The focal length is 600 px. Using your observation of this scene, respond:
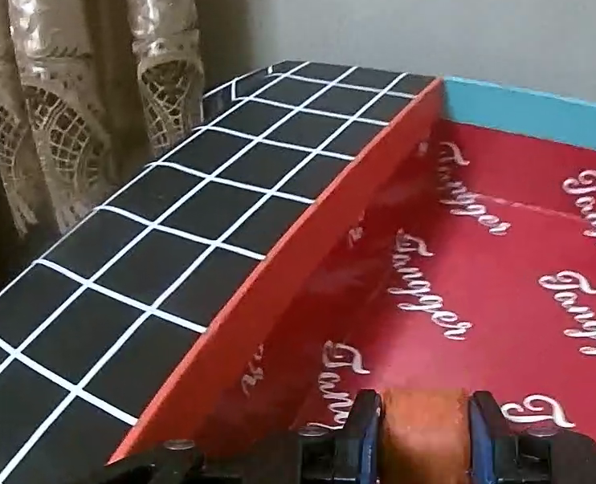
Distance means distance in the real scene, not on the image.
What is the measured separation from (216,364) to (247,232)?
13.5 cm

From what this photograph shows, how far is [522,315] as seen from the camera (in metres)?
0.212

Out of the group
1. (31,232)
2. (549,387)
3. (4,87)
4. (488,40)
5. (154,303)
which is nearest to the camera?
(549,387)

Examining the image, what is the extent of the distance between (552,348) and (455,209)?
9.5 centimetres

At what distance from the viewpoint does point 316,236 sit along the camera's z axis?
7.21 inches

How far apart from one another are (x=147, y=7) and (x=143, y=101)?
0.090 metres

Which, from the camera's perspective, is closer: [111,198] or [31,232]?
[111,198]

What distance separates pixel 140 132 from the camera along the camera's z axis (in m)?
0.539

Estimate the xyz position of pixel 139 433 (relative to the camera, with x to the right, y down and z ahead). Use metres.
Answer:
(-0.035, 0.039, 0.119)

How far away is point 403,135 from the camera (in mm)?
232

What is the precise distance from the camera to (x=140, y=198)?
307mm

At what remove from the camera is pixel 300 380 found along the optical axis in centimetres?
18.7

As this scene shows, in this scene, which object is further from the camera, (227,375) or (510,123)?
(510,123)

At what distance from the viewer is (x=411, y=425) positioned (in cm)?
12.3

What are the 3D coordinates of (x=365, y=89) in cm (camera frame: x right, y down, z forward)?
(4.5, -10.6, 40.4)

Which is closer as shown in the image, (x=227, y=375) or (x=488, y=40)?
(x=227, y=375)

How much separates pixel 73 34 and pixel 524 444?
463 millimetres

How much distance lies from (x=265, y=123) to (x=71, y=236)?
143mm

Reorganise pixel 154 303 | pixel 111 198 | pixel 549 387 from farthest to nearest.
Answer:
pixel 111 198
pixel 154 303
pixel 549 387

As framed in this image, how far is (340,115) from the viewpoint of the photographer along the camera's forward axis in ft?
1.215

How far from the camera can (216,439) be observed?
14.7 centimetres

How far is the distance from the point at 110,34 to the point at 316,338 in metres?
0.394

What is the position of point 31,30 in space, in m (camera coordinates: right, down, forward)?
(-0.219, -0.165, 0.424)
